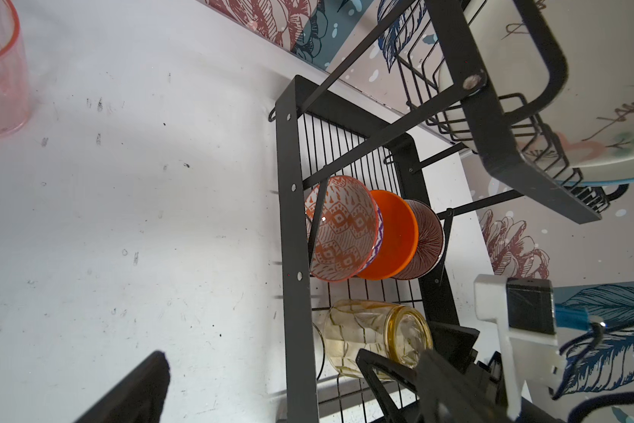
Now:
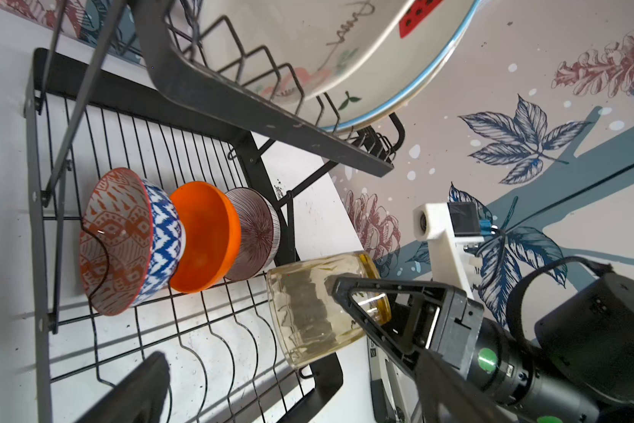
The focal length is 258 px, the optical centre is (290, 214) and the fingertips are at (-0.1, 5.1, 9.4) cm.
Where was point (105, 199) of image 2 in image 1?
[341, 193]
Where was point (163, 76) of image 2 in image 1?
[495, 161]
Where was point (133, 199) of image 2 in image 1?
[358, 198]
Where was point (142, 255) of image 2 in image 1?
[355, 245]
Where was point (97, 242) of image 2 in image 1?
[328, 228]
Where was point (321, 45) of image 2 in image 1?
[592, 118]
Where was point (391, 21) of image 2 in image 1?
out of view
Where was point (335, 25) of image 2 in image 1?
[616, 102]
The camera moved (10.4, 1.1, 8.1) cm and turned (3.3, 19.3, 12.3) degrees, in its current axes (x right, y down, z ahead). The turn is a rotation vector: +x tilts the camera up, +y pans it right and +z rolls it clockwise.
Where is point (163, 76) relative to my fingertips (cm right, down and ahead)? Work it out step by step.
In image 1: (495, 161)
Lens distortion: small
Corrected for the turn = (495, 161) rotated by (-3.3, -19.3, -12.3) degrees = (368, 157)
Parallax in x = 368 - 163 = 205 px
Pixels from centre = 368 - 290 = 78 px
Depth = (focal length · move right - pixels from centre · move ahead) / parallax = (258 · 10.4 - 78 · 8.1) / 205 = (2683.2 - 631.8) / 205 = 2051.4 / 205 = 10.0 cm
Right of the camera ≈ -5.0 cm
Down from the camera ≈ -5.0 cm
Offset = (right, down, depth) - fingertips = (-5.0, -5.0, 10.0) - (-0.1, 5.1, 9.4) = (-4.9, -10.1, 0.6) cm
If I closed now, would that point be between the fingertips? no
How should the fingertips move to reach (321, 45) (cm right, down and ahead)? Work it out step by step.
In image 1: (592, 118)
Lens distortion: small
Corrected for the turn = (592, 118) rotated by (-3.3, -19.3, -12.3) degrees = (420, 117)
Parallax in x = 420 - 321 = 99 px
Pixels from centre = 420 - 290 = 130 px
Depth = (focal length · move right - pixels from centre · move ahead) / parallax = (258 · 10.4 - 130 · 8.1) / 99 = (2683.2 - 1053) / 99 = 1630.2 / 99 = 16.5 cm
Right of the camera ≈ 2.0 cm
Down from the camera ≈ -10.1 cm
Offset = (right, down, depth) - fingertips = (2.0, -10.1, 16.5) - (-0.1, 5.1, 9.4) = (2.1, -15.2, 7.1) cm
If I closed now, would that point be between the fingertips? no
